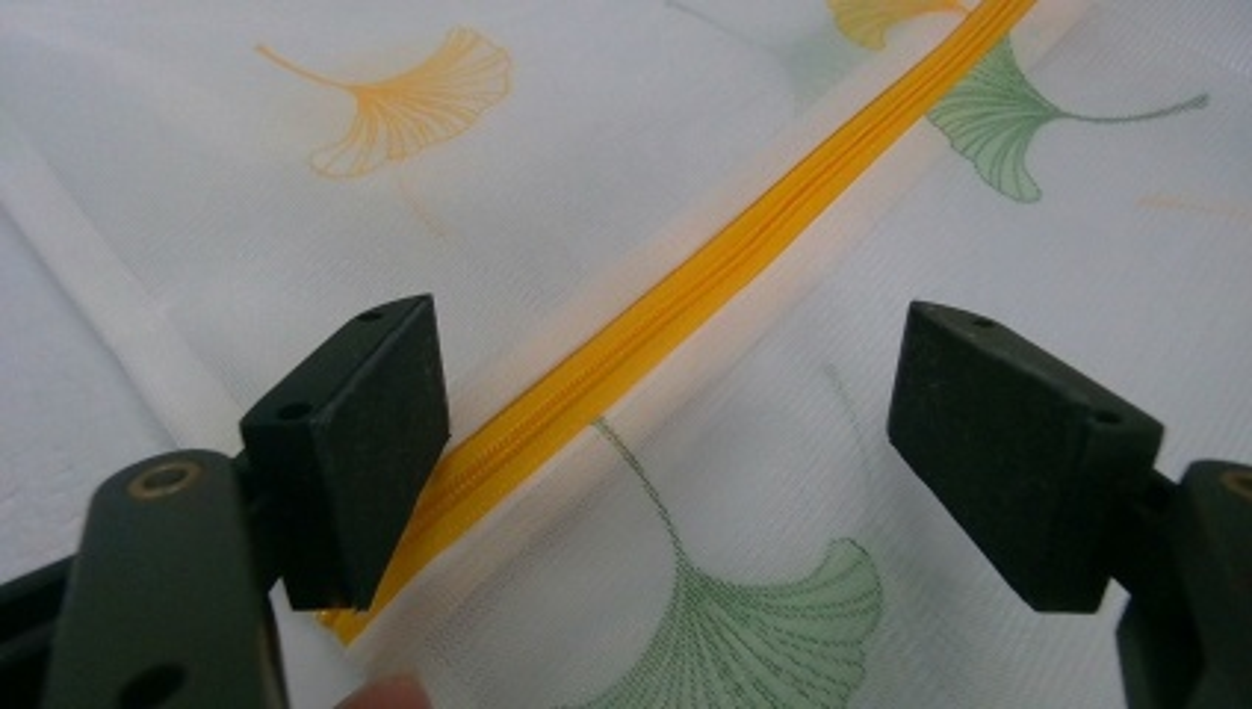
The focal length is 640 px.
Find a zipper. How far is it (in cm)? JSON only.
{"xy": [550, 415], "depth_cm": 11.8}
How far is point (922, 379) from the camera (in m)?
0.09
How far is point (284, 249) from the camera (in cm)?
13.1
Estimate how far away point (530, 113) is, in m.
0.15
